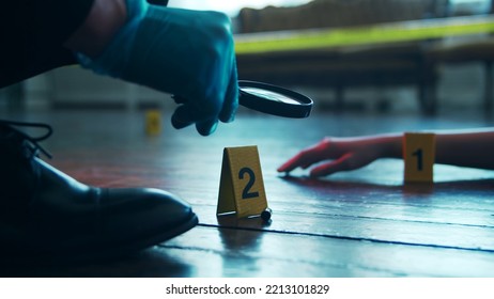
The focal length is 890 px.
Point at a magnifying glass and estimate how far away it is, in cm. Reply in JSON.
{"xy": [271, 99], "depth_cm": 109.8}
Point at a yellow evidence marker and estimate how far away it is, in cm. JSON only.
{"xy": [241, 183], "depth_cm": 118.0}
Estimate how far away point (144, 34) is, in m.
0.957
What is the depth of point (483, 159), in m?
1.495
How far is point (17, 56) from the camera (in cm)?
99.7
